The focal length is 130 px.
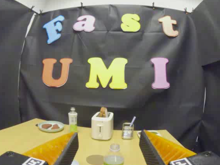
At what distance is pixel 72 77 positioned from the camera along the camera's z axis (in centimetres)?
107.2

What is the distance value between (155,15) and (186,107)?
1093mm

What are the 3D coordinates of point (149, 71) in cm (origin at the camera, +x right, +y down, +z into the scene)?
(32.9, -10.3, 101.5)

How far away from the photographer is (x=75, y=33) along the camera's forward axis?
113.7 cm

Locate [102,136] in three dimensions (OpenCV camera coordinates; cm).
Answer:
(-4.6, 37.9, 70.4)

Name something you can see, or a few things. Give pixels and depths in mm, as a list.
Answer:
- bottle (113, 164): 271 mm

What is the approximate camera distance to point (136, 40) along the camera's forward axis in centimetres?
107.4

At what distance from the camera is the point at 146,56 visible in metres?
1.04

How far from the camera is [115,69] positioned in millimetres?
1058

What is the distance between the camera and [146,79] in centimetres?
100.7

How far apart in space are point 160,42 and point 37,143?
1296mm

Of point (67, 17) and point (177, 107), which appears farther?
point (67, 17)

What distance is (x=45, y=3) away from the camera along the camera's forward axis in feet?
4.35

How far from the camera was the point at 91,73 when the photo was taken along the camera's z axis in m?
1.07

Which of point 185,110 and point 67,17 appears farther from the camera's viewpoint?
point 67,17

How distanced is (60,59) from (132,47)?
27.04 inches

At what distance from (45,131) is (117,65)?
83.4cm
